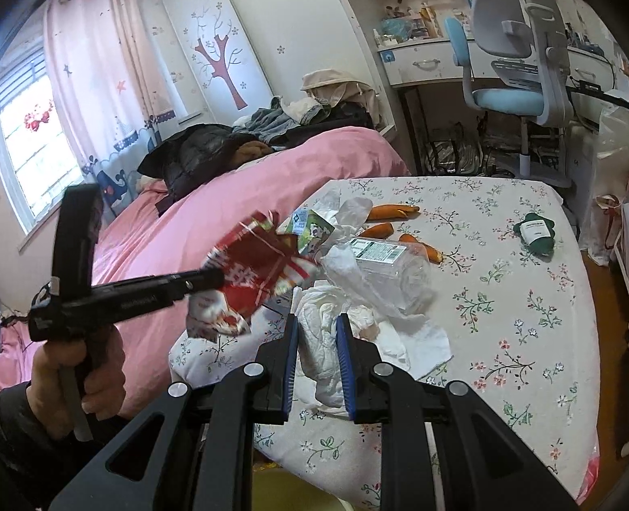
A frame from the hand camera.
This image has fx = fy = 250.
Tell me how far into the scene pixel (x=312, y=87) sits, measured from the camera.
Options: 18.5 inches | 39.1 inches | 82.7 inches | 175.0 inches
39.1 inches
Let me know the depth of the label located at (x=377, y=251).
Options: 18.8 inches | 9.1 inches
9.1 inches
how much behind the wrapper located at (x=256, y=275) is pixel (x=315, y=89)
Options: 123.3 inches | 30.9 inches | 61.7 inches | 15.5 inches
30.9 inches
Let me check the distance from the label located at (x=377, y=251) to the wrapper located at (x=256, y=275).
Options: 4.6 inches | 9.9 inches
4.6 inches
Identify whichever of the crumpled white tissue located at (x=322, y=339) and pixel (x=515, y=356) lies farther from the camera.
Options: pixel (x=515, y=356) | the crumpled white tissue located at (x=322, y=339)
pixel (x=515, y=356)
